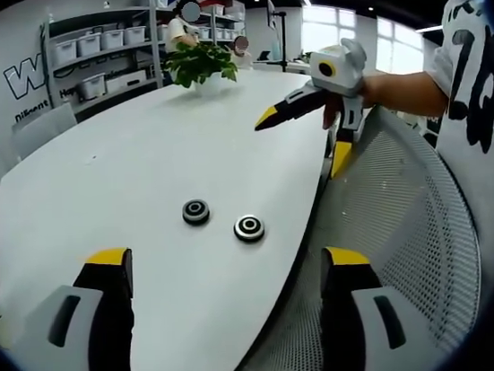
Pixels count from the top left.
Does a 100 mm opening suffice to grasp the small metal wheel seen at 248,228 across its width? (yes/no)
yes
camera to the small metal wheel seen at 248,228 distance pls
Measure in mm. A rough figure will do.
253 mm
